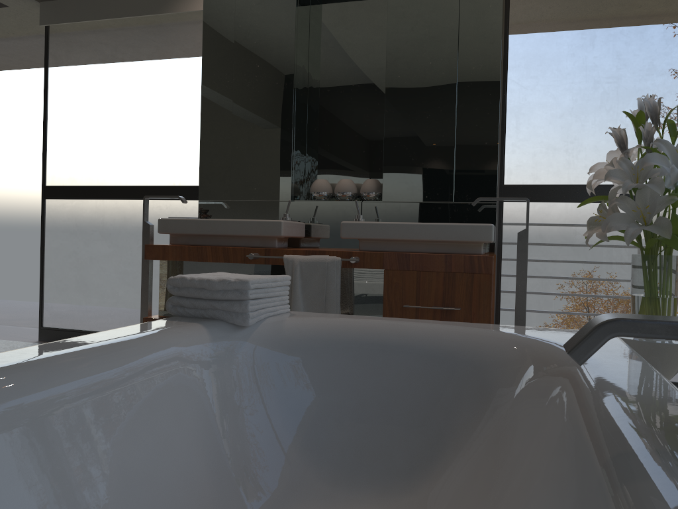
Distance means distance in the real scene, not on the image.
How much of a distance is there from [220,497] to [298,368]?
46cm

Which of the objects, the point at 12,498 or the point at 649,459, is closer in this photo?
the point at 649,459

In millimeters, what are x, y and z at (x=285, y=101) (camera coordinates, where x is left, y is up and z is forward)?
(314, 867, 3455)

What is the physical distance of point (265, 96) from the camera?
3.49 metres

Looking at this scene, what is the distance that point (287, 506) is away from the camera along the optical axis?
1555 millimetres

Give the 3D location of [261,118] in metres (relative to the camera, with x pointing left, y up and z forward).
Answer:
(0.46, 0.78, 3.50)

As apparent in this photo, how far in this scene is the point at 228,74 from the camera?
11.7ft

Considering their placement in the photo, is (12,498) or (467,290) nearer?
(12,498)

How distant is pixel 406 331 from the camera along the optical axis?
1815 mm

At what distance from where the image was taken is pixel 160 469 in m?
1.32

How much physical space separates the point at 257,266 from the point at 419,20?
5.28ft

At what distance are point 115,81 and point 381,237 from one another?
477 cm

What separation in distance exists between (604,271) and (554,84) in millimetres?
1770

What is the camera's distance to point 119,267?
631 centimetres

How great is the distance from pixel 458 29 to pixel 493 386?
7.29ft

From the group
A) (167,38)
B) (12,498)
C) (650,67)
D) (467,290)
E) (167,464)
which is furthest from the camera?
(167,38)

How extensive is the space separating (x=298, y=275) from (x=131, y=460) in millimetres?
1653

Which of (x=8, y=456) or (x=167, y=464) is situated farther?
(x=167, y=464)

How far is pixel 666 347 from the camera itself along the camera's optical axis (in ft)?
5.79

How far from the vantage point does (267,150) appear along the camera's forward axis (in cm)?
349

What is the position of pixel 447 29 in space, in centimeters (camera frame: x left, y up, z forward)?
(-59, 119, 318)

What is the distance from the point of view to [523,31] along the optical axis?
846 cm

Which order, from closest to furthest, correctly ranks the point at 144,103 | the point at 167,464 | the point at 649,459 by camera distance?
the point at 649,459
the point at 167,464
the point at 144,103
